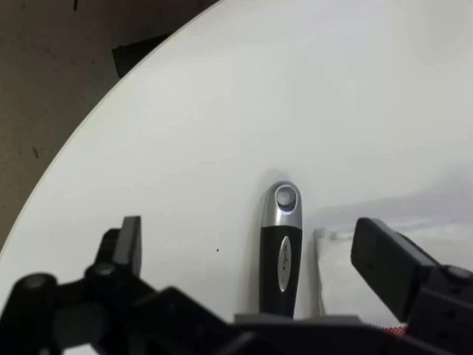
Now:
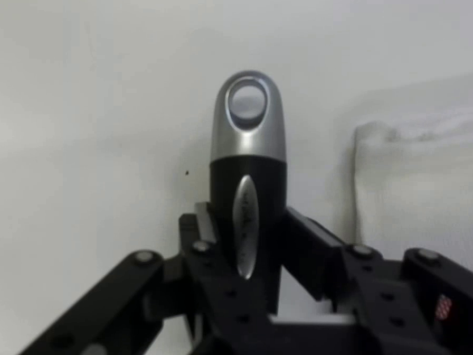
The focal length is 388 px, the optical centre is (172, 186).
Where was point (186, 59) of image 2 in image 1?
[214, 187]
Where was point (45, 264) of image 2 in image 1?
hidden
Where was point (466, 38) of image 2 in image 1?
[372, 183]
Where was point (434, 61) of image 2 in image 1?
[356, 194]
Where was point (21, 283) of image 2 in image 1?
hidden
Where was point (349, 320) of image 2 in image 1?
on the gripper
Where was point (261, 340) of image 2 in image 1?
on the gripper
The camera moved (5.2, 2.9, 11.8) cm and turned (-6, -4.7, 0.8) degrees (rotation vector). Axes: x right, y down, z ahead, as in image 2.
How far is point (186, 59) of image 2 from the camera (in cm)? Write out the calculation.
In image 1: (214, 187)
Lens distortion: small
With the camera's turn undone = (214, 187) rotated by (6, 4.7, -0.8) degrees = (247, 145)
Parallax in y = 145 - 59 = 86 px
Pixels from centre = 145 - 186 = -41 px
Depth = (focal length * move down - pixels from centre * move ahead) / parallax = (388 * 2.9 - (-41) * 11.8) / 86 = (1125.2 - (-483.8)) / 86 = 1609 / 86 = 18.7 cm
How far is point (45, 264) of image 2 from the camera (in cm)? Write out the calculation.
In image 1: hidden, so can't triangulate
Estimated depth ~ 20.9 cm
